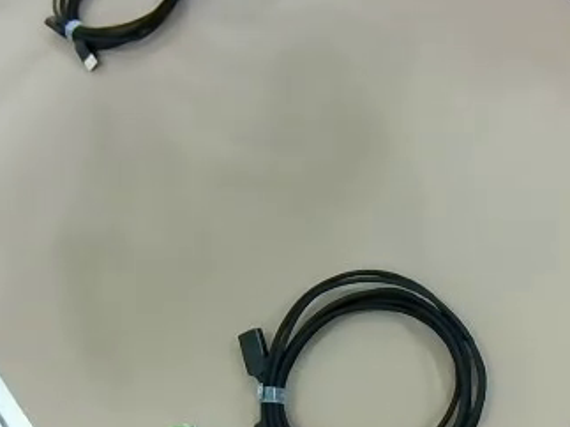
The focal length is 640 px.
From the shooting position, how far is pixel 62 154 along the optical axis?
0.544 meters

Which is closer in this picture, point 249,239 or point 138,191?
point 249,239

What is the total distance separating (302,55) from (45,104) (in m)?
0.243

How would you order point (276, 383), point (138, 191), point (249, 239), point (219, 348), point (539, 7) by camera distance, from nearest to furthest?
point (276, 383) → point (219, 348) → point (249, 239) → point (138, 191) → point (539, 7)

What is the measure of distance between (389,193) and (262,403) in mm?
186

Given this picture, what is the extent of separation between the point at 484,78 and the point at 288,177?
0.618ft

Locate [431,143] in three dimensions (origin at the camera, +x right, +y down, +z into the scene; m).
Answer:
(0.115, -0.057, 0.500)

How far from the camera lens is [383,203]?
0.483m

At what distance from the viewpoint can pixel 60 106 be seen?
1.867ft

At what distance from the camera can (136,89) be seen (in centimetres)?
56.3

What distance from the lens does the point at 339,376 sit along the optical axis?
1.408 ft

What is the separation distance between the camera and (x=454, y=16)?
0.557m

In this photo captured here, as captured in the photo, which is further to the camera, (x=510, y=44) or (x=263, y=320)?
(x=510, y=44)

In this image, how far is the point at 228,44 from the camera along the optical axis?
57.2 centimetres

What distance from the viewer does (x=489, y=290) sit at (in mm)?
442

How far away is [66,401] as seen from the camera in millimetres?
452

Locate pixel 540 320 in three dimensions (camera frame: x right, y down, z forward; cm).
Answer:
(18.2, 7.4, 42.7)

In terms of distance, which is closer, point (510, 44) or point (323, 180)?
point (323, 180)

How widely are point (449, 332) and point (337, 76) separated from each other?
0.792 feet

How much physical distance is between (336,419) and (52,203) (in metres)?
0.295

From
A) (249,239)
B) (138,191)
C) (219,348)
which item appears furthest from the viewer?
(138,191)

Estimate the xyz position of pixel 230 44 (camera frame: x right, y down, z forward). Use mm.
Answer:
(-52, -153, 572)

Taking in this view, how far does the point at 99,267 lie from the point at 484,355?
11.74 inches
